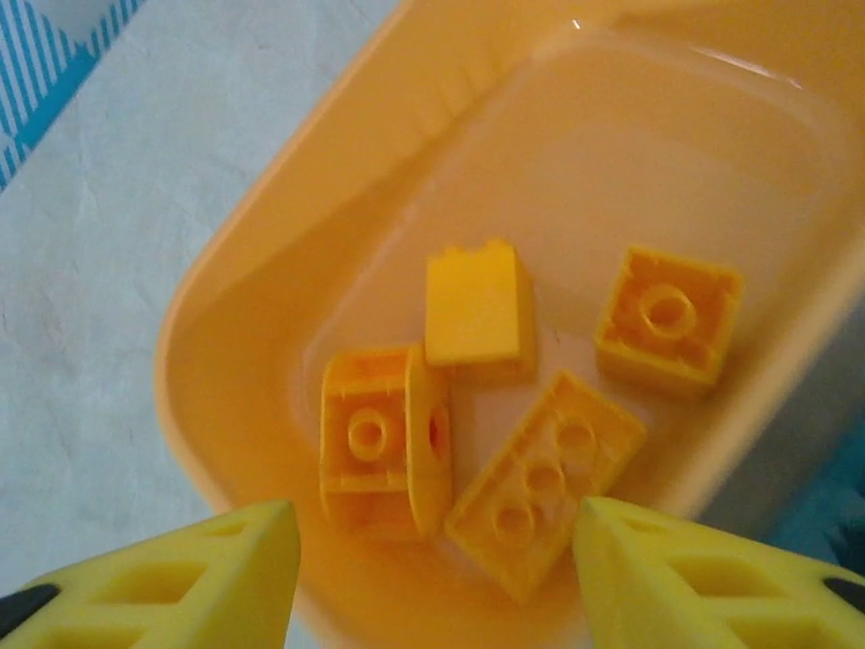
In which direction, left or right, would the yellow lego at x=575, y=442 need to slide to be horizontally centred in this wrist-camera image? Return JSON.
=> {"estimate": "left"}
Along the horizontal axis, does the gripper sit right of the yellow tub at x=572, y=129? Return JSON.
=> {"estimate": false}
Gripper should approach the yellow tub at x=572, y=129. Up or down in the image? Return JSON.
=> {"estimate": "up"}
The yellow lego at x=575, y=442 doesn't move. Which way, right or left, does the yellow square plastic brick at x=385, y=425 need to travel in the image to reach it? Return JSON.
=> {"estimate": "right"}
